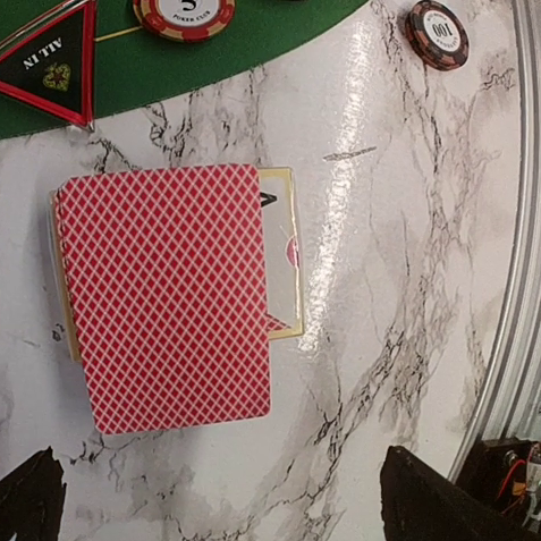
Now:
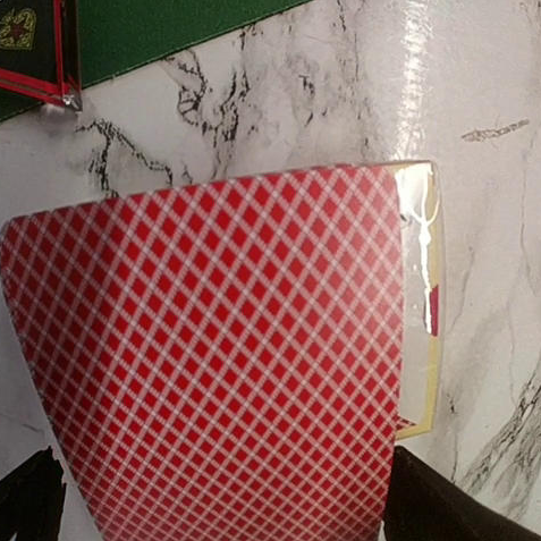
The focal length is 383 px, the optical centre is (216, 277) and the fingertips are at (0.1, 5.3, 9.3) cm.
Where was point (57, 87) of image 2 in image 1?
[81, 116]
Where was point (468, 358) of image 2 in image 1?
[335, 302]
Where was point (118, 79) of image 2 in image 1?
[116, 116]
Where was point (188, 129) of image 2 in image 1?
[155, 149]
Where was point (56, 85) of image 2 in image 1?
[80, 115]
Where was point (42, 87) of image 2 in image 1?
[71, 115]
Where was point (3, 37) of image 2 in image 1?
[48, 80]
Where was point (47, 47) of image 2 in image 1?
[76, 90]
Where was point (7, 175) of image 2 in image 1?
[40, 166]
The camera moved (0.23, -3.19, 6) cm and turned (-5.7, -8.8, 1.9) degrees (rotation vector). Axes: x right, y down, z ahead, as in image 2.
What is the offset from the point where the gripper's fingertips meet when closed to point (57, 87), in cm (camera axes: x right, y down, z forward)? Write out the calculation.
Same point in image 1: (81, 116)
Lens distortion: large, but it has little effect on this depth
With the camera's turn undone = (81, 116) rotated by (5.7, 8.8, -1.9) degrees = (134, 81)
Parallax in x = 134 - 57 = 77 px
Pixels from centre = 134 - 216 = -82 px
Depth = (focal length * move right - pixels from centre * move ahead) / parallax = (383 * 0.23 - (-82) * 6) / 77 = (88.09 - (-492)) / 77 = 580.09 / 77 = 7.5 cm
Right of the camera ≈ -3.7 cm
Down from the camera ≈ -4.3 cm
From the fingertips = (right, down, depth) - fingertips = (-3.7, -4.3, 7.5) - (0.1, 5.3, 9.3) = (-3.8, -9.6, -1.8) cm
Between the fingers? no
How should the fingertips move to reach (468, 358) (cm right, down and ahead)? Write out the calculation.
Same point in image 1: (335, 302)
Lens distortion: too large to triangulate
Depth ≈ 9.7 cm
Right of the camera ≈ 7.7 cm
Down from the camera ≈ 2.5 cm
From the fingertips = (right, down, depth) - fingertips = (7.7, 2.5, 9.7) - (0.1, 5.3, 9.3) = (7.6, -2.8, 0.4) cm
Between the fingers? no
